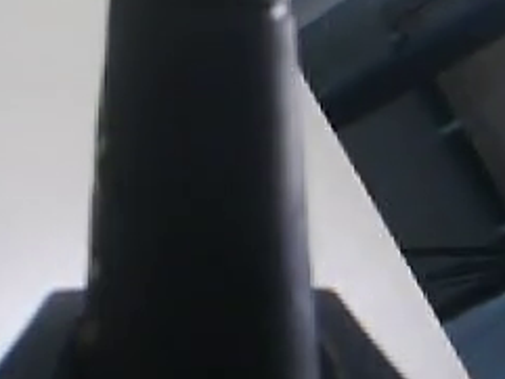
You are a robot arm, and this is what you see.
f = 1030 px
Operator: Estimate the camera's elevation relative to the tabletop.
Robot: approximately 25.6 cm
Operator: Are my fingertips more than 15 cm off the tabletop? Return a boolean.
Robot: true
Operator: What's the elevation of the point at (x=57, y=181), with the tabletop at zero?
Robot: approximately 0.0 cm
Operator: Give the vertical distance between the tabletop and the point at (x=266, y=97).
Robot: approximately 22.0 cm
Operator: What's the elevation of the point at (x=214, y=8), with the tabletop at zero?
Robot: approximately 22.0 cm
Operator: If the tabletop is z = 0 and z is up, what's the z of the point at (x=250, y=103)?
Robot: approximately 21.9 cm
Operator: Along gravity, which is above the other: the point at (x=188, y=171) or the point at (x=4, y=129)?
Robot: the point at (x=188, y=171)
